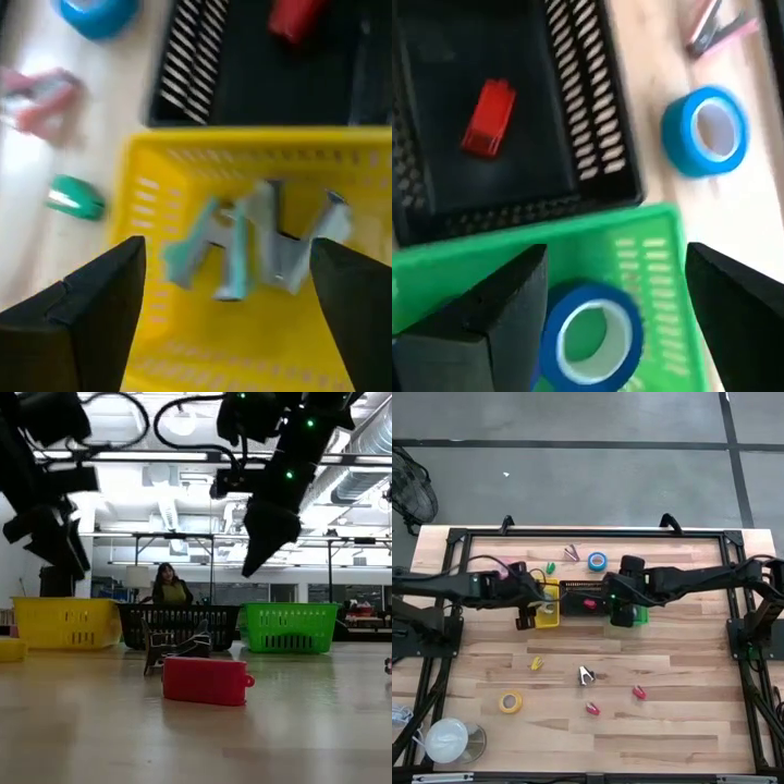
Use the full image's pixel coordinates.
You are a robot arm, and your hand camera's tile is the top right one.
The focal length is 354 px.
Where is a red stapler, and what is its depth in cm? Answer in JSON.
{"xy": [488, 118], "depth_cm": 17.7}
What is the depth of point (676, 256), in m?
0.181
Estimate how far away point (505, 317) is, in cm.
6.6
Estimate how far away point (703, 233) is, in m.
0.259
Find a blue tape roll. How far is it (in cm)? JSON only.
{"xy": [588, 333], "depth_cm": 21.1}
